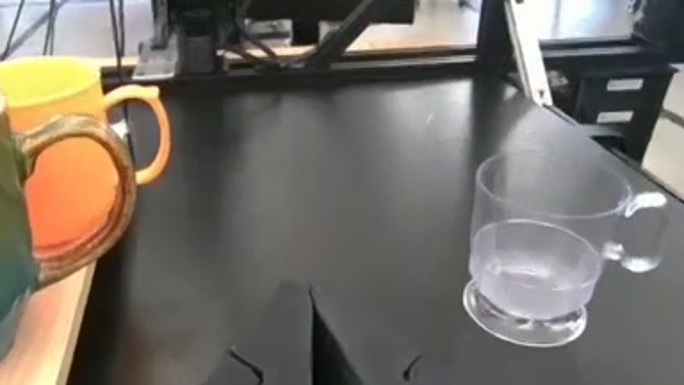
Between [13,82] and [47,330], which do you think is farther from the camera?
[13,82]

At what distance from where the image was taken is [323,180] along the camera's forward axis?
18.67 inches

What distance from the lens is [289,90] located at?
0.659 m

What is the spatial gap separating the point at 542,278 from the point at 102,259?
26.6cm

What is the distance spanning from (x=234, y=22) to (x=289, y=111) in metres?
0.167

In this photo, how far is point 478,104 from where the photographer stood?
63.1cm

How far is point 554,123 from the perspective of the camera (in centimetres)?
58.6

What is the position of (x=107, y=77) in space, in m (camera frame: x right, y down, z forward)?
(-0.281, -0.139, 0.663)

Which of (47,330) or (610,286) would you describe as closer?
(47,330)

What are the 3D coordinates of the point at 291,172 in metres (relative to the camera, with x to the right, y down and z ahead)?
(-0.044, -0.017, 0.484)

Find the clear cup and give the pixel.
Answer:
(545, 250)

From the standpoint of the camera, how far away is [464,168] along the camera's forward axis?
50.2 cm

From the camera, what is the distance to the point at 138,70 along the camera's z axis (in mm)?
664

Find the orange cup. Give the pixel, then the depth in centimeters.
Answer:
(77,152), 27.6 centimeters

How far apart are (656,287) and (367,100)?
34.1 centimetres

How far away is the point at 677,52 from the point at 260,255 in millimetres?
650

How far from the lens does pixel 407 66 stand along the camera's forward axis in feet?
2.299

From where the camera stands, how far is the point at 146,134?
1.772 ft

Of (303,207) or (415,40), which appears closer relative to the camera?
(303,207)
